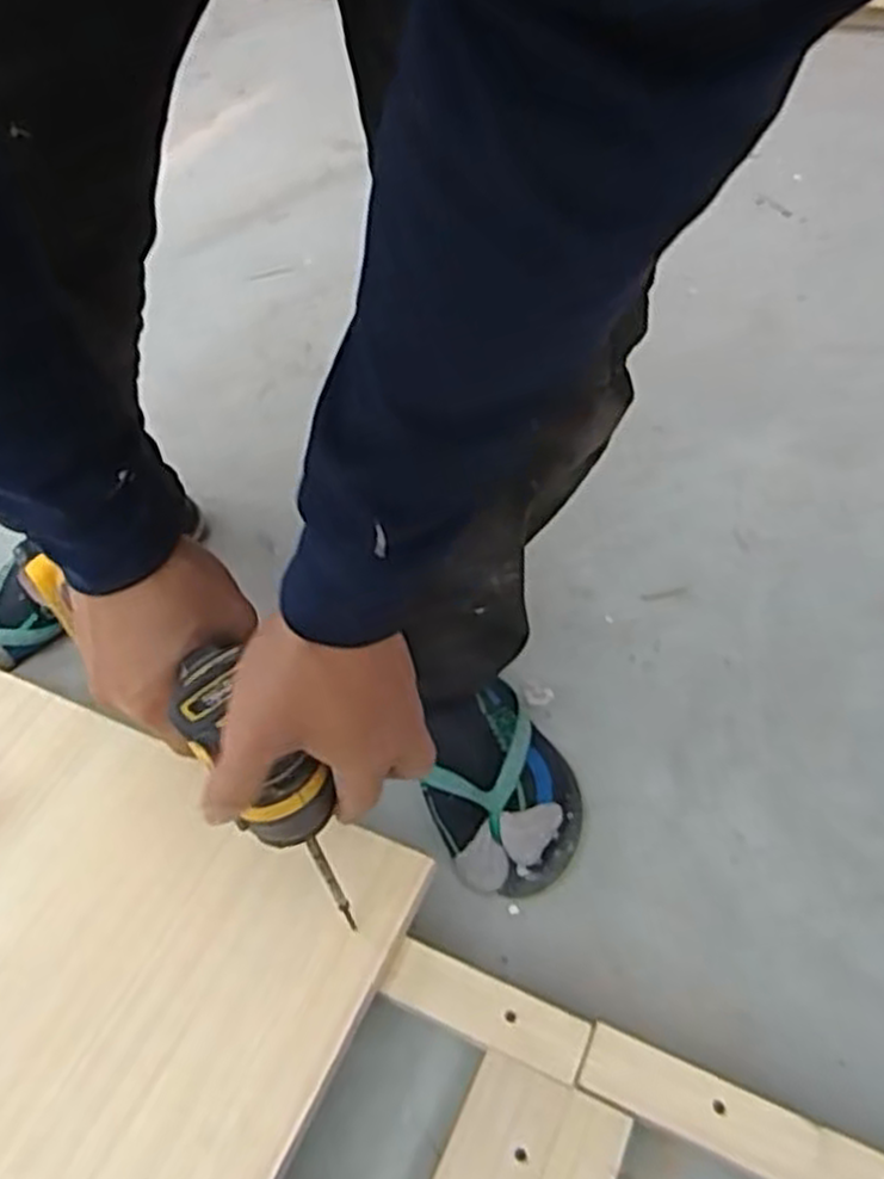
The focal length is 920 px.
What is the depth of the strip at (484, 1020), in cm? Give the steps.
Edge pixels: (388, 966), (583, 1060)
Real size ≈ 13.6 cm
Size in pixels = sqrt((583 - 388)^2 + (1060 - 966)^2) = 216 px
Depth = focal length * real size / size in pixels = 920 * 13.6 / 216 = 57.9 cm
